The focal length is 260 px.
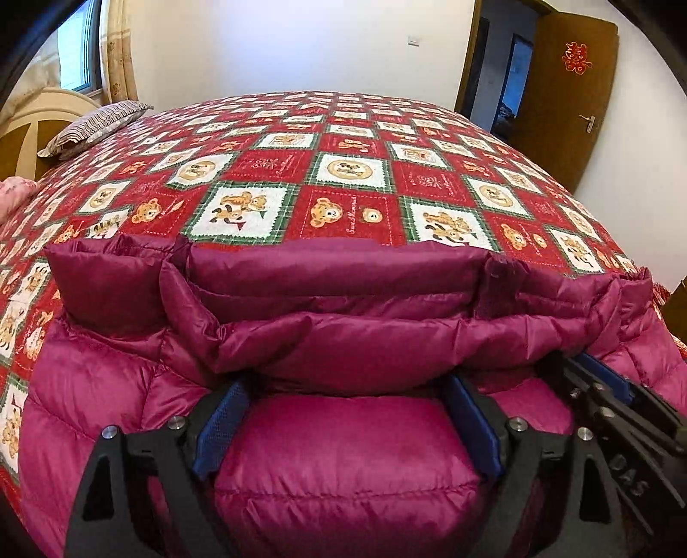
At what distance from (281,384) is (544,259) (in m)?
0.265

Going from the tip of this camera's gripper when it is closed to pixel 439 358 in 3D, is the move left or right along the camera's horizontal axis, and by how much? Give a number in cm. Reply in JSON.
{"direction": "right", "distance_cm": 3.4}

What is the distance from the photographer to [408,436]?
3.19 inches

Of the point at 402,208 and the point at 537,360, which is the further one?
the point at 402,208

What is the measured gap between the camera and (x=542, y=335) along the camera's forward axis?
0.321 ft

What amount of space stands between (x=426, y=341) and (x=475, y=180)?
12.70 inches

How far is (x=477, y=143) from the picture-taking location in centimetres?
48.3

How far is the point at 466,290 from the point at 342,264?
5.5cm

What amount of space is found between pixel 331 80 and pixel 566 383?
209.2 cm

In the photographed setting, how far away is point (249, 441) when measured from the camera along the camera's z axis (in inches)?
3.04

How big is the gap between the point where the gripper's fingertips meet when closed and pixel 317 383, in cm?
3.7

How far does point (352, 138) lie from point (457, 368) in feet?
1.247

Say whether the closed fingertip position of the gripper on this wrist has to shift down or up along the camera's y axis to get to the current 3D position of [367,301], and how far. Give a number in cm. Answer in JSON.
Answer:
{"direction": "up", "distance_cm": 3.3}

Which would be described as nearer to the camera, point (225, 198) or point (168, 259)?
point (168, 259)

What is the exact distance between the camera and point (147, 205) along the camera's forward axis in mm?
215

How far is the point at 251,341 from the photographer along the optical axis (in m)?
0.086

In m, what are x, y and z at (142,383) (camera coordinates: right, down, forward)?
(-0.092, 0.040, 0.089)

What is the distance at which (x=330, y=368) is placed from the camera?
0.301 feet

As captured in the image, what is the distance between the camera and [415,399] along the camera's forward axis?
9.9 cm

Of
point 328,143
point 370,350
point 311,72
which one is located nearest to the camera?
point 370,350

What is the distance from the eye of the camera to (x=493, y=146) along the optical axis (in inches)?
19.34

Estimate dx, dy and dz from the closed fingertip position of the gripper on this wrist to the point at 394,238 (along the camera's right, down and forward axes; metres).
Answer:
(0.039, -0.080, 0.075)

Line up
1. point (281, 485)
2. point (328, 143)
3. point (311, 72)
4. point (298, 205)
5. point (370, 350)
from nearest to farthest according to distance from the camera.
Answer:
point (281, 485), point (370, 350), point (298, 205), point (328, 143), point (311, 72)

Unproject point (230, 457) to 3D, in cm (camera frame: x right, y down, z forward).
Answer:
(-3.8, 5.3, 7.0)

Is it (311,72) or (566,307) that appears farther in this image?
(311,72)

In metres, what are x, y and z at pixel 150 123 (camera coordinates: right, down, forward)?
(-0.722, -0.635, 0.615)

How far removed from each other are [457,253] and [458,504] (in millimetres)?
94
